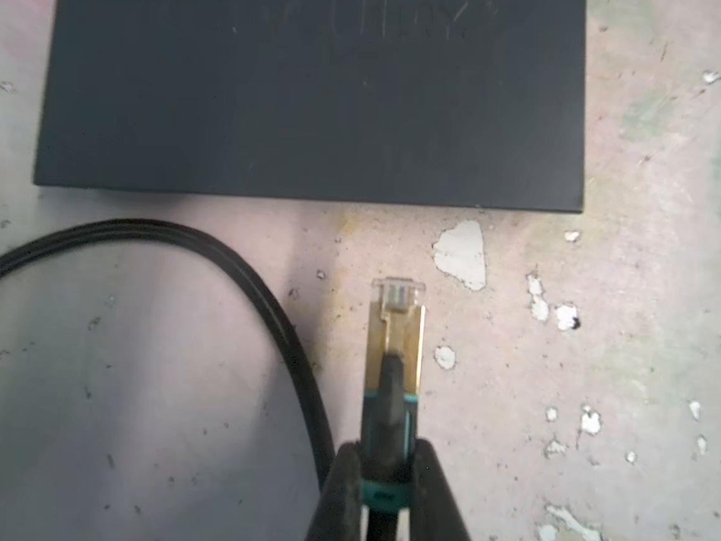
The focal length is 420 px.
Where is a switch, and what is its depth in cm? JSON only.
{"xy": [317, 26], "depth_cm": 12.5}
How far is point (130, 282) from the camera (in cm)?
14.6
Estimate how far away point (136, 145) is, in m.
0.124
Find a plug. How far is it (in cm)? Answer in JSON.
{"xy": [397, 319], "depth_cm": 9.8}
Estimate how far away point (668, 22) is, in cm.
14.3
